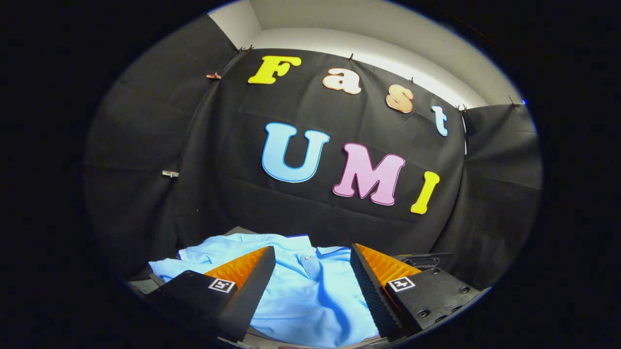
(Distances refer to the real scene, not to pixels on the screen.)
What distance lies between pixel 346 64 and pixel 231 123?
0.82 meters

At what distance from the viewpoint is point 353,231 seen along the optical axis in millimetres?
796

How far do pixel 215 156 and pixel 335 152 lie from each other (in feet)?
2.01

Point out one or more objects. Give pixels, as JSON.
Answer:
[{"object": "light blue polo shirt", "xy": [311, 290]}, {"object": "black cloth wall", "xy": [145, 145]}]

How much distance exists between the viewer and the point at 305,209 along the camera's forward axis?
2.518 ft

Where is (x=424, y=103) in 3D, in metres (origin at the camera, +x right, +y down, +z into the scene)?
(0.774, -0.628, 0.786)

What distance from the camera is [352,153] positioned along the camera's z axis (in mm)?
770

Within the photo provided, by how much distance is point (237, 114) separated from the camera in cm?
68.9

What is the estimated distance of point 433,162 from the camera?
0.81 metres

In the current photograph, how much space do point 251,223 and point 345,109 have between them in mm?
841

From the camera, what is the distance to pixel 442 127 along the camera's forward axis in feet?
2.65

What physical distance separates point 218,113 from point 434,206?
1.47m

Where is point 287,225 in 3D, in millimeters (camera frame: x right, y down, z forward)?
(-135, 253, 762)

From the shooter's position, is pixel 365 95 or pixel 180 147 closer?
pixel 180 147

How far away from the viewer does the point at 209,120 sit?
2.144 feet

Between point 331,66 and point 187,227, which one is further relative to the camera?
point 331,66

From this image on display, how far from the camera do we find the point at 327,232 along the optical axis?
0.79m
